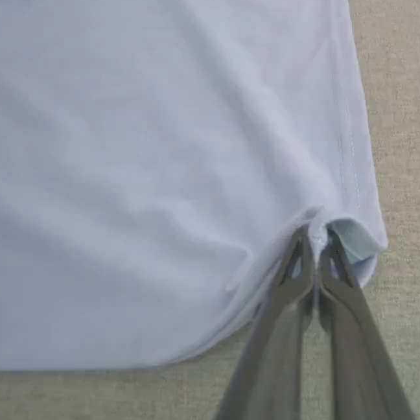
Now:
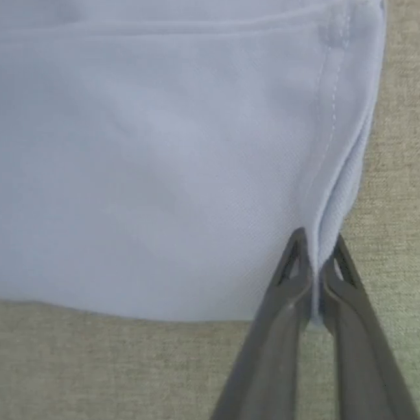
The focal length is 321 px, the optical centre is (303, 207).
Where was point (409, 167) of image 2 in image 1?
[393, 112]
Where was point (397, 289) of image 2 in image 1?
[388, 173]
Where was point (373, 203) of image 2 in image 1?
[370, 128]
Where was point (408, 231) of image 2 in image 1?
[394, 142]
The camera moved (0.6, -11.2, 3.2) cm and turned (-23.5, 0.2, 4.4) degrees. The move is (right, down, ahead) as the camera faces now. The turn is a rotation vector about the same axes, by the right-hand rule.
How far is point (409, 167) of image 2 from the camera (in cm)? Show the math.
In image 1: (393, 112)
Lens distortion: small
Without the rotation = (393, 112) rotated by (23.5, -0.2, -4.4) degrees = (399, -71)
Parallax in y = -71 - 167 = -238 px
Pixels from centre = -71 - 207 = -278 px
Depth = (focal length × move down - pixels from centre × move ahead) / parallax = (321 × (-11.2) - (-278) × 3.2) / (-238) = (-3595.2 - (-889.6)) / (-238) = -2705.6 / (-238) = 11.4 cm
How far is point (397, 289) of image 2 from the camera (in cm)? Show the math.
In image 1: (388, 173)
Lens distortion: small
Without the rotation = (388, 173) rotated by (23.5, -0.2, -4.4) degrees = (390, 17)
Parallax in y = 17 - 289 = -272 px
Pixels from centre = 17 - 207 = -190 px
Depth = (focal length × move down - pixels from centre × move ahead) / parallax = (321 × (-11.2) - (-190) × 3.2) / (-272) = (-3595.2 - (-608)) / (-272) = -2987.2 / (-272) = 11.0 cm
